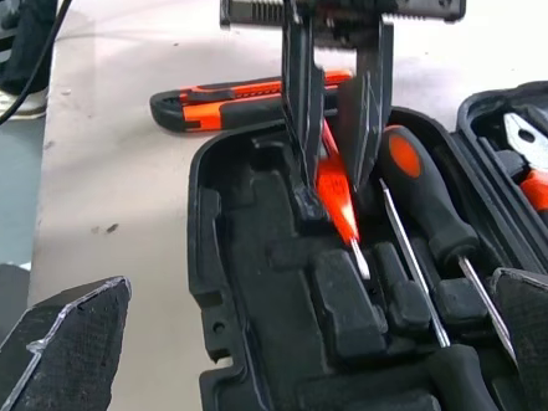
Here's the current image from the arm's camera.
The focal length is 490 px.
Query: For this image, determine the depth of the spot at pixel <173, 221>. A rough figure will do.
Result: About 0.27 m from the camera.
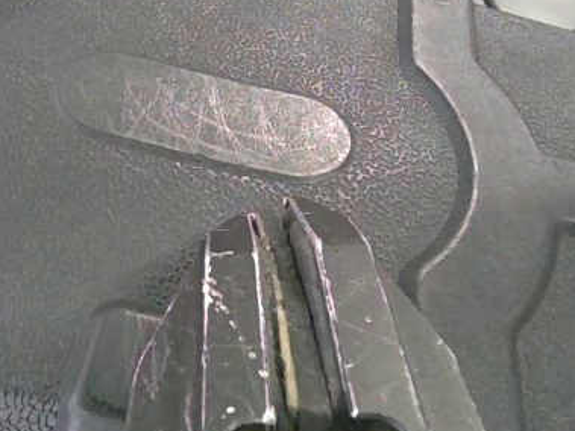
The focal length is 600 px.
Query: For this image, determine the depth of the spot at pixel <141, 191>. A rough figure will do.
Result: About 0.11 m from the camera.
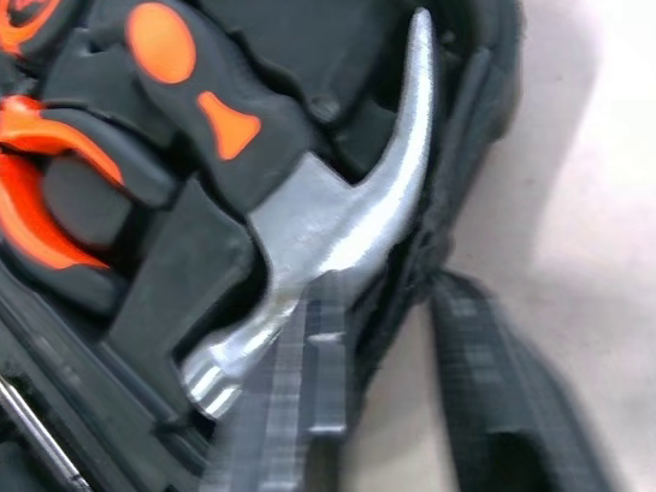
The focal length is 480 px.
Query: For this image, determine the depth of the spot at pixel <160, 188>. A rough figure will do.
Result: About 0.12 m from the camera.
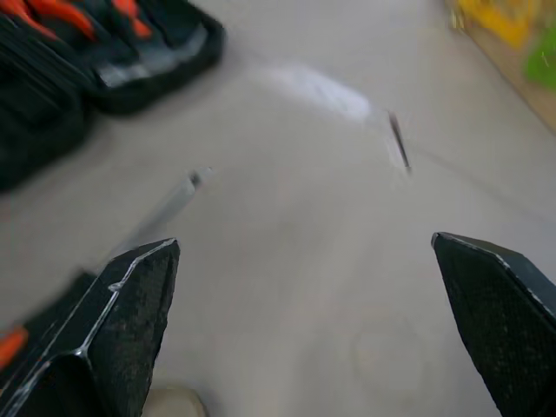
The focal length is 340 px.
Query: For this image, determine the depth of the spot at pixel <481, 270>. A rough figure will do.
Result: About 0.08 m from the camera.
